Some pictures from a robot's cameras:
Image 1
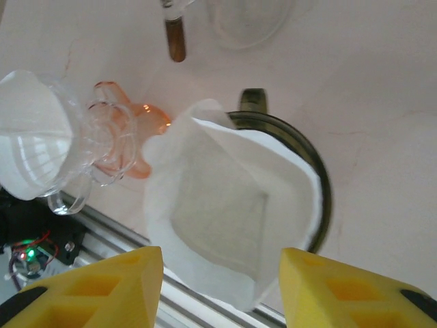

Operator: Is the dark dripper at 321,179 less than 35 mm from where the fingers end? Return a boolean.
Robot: False
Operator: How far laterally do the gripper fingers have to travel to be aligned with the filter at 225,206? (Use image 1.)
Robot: 4 mm to the right
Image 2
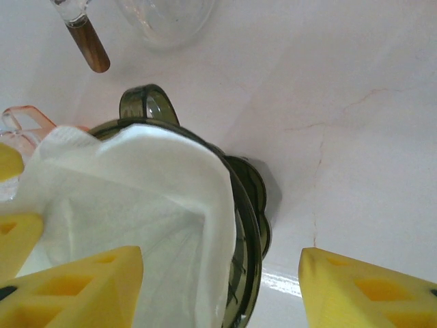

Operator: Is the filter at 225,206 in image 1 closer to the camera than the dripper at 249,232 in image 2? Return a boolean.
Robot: False
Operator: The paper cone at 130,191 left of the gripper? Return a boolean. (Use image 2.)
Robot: True
